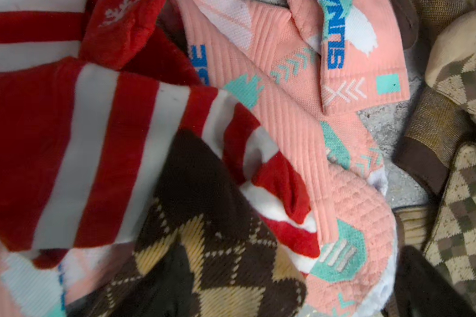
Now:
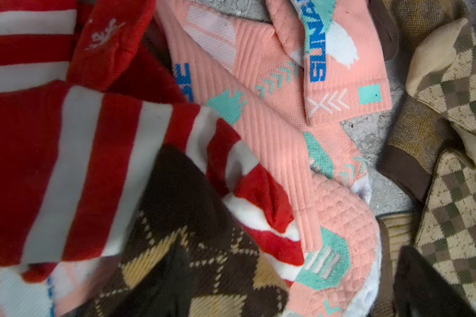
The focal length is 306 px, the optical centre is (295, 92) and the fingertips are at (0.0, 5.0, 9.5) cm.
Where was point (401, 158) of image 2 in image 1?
[418, 150]
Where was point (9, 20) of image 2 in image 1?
out of view
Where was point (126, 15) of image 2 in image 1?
out of view
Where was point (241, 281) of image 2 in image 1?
[260, 273]
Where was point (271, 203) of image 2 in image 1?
[291, 192]
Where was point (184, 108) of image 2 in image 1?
[202, 90]
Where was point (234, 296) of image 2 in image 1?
[252, 288]
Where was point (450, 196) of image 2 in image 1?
[468, 191]
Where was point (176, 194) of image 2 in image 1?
[191, 181]
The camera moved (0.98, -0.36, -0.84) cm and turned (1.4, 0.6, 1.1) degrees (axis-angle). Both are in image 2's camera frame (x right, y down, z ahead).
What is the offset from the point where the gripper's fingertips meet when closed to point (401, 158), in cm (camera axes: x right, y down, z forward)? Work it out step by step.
Same point in image 1: (418, 150)
Lens distortion: small
With the camera's turn undone = (418, 150) rotated by (-1.4, -0.6, -1.1) degrees = (416, 155)
Parallax in x = 416 - 401 = 15 px
Pixels from centre = 416 - 295 = 121 px
Depth = (focal length · move right - pixels from centre · move ahead) / parallax = (306 · 0.98 - 121 · (-0.84)) / 15 = (299.88 - (-101.64)) / 15 = 401.52 / 15 = 26.8 cm
Right of the camera ≈ 9.3 cm
Down from the camera ≈ 5.4 cm
From the fingertips = (right, down, depth) - fingertips = (9.3, 5.4, 26.8) - (0.0, 5.0, 9.5) = (9.3, 0.4, 17.3) cm
Between the fingers? no
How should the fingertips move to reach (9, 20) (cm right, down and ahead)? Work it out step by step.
Same point in image 1: out of view, so can't triangulate
Estimated depth ≈ 16.9 cm
Right of the camera ≈ -15.8 cm
Down from the camera ≈ -3.7 cm
From the fingertips = (right, down, depth) - fingertips = (-15.8, -3.7, 16.9) - (0.0, 5.0, 9.5) = (-15.8, -8.7, 7.4) cm
Between the fingers? no
